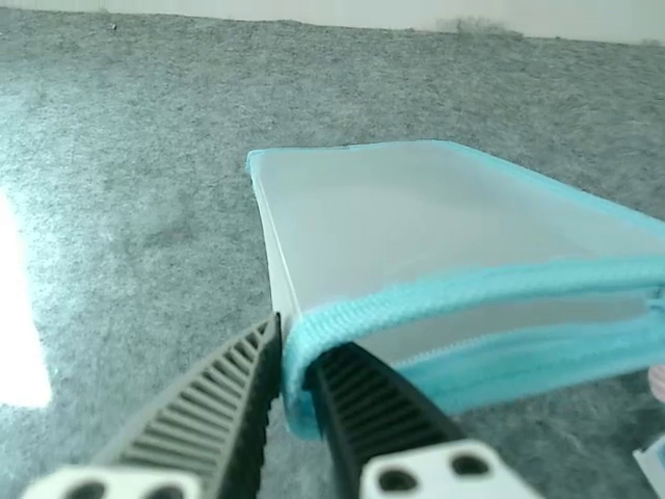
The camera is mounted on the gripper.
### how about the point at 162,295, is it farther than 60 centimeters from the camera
no

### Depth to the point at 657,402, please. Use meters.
Close to 0.211 meters.

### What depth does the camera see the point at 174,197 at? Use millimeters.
It's 275 millimeters away.

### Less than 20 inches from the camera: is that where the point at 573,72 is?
yes

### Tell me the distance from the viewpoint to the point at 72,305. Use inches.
Roughly 9.2 inches from the viewpoint.

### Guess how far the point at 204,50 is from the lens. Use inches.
14.4 inches, roughly.

